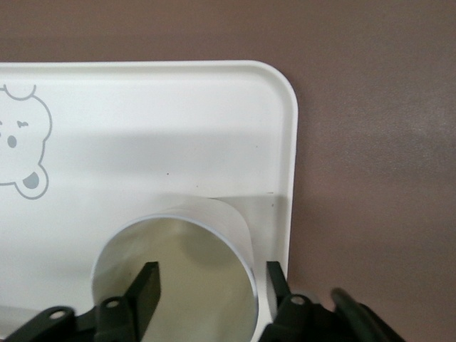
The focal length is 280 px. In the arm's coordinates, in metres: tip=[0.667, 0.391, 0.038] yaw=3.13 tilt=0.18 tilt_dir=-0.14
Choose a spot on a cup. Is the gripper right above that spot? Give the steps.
Cup: at (198, 240)
Going straight down, the gripper lands at: (221, 252)
Error right in the image ≈ -0.016 m
Error up in the image ≈ 0.009 m
Image right, in the arm's axes = (cos(yaw), sin(yaw)) = (cos(3.13), sin(3.13)) = (-1.000, 0.012)
Image up, in the arm's axes = (-sin(yaw), cos(yaw)) = (-0.012, -1.000)
Move = error right × image right + error up × image up = -0.016 × (-1.000, 0.012) + 0.009 × (-0.012, -1.000) = (0.016, -0.009) m
Goal = tip + move = (0.667, 0.391) + (0.016, -0.009) = (0.683, 0.382) m
Length of the move = √(0.016² + (-0.009)²) = 0.018 m
Lined up (within 0.02 m)? 0.018 < 0.02, so yes
